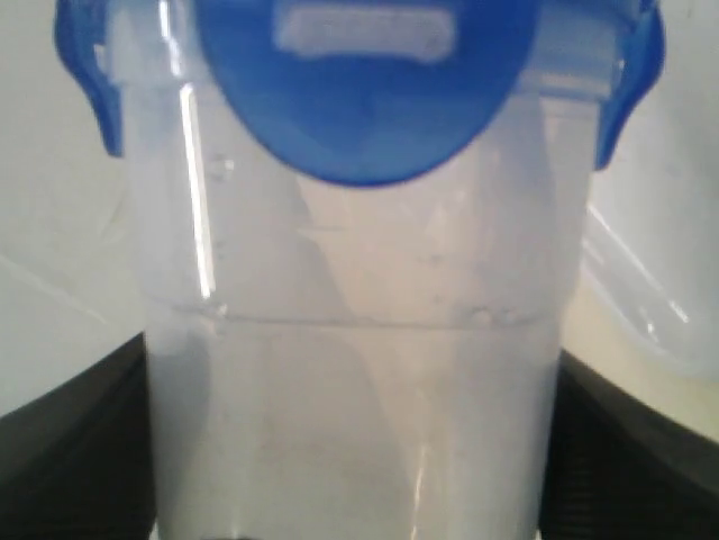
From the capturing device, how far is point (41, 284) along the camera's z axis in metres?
0.412

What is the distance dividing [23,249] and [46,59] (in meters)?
0.175

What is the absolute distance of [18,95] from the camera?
461mm

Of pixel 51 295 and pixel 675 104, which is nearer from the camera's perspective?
pixel 675 104

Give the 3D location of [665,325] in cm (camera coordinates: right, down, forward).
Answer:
(11.0, 2.9, 19.9)

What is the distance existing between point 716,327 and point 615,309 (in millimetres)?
39

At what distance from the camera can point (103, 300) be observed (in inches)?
16.54

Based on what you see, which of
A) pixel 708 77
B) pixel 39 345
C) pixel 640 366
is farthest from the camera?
pixel 39 345

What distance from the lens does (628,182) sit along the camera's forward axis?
195mm

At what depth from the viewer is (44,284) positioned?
413mm

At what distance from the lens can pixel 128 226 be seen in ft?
1.467

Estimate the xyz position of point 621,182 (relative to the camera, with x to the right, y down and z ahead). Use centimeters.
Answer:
(9.3, -2.2, 19.7)

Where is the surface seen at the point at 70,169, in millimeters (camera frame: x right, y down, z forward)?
(-232, -61, 451)

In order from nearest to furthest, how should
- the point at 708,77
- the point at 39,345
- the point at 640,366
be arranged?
1. the point at 708,77
2. the point at 640,366
3. the point at 39,345

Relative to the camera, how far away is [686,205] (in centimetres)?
17.9

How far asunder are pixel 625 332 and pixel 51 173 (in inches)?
16.78

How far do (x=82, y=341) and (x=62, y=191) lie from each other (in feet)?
0.403

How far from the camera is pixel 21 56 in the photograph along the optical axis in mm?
474

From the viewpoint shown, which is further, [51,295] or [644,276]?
[51,295]

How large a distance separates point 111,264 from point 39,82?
6.87 inches

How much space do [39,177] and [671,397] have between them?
1.474 ft

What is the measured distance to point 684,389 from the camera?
20.1 cm

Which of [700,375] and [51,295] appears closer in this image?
[700,375]
